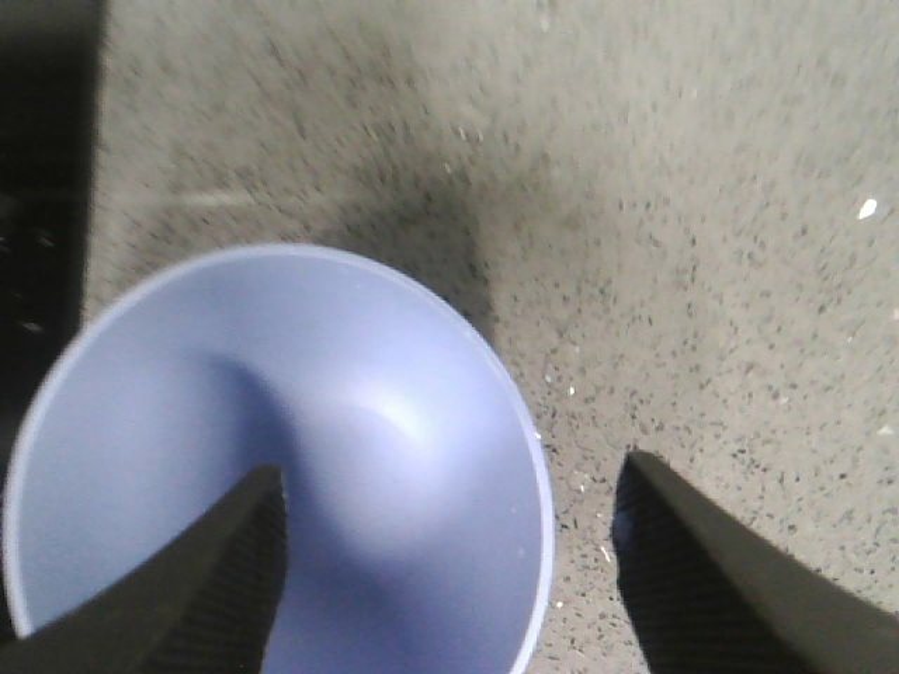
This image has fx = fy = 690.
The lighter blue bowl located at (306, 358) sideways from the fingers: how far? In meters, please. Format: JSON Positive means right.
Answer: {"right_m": -0.051}
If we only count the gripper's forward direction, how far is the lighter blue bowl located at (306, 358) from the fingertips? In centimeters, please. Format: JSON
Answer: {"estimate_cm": 12.4}
